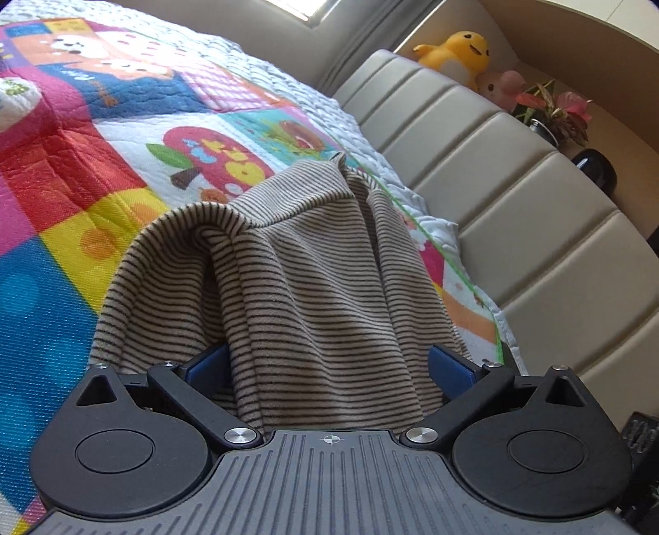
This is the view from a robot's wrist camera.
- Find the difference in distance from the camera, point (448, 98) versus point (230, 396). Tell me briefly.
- 541 mm.
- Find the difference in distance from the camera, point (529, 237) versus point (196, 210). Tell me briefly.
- 325 mm.
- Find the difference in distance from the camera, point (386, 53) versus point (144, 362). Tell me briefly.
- 821 mm.
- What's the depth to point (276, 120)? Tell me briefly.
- The camera is 432 mm from point (276, 120).
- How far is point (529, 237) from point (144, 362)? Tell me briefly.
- Approximately 560 mm.
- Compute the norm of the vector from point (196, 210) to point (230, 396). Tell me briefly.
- My estimate is 86 mm.
